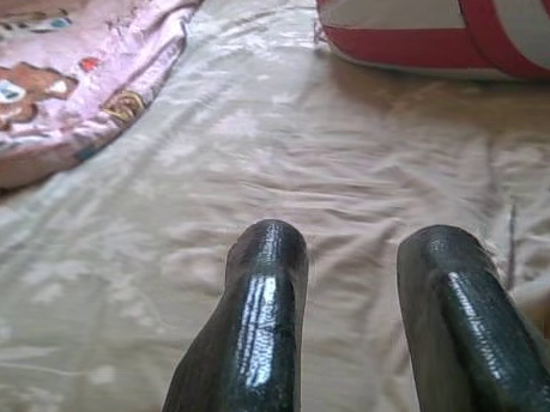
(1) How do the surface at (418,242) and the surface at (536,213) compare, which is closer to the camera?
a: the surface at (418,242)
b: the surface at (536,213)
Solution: a
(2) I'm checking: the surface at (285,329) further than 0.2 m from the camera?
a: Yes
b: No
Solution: b
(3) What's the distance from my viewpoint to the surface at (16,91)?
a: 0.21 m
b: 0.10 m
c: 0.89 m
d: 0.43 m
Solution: c
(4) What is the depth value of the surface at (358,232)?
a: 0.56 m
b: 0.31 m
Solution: a
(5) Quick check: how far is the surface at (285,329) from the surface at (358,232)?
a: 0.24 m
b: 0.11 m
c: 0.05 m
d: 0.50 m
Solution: d
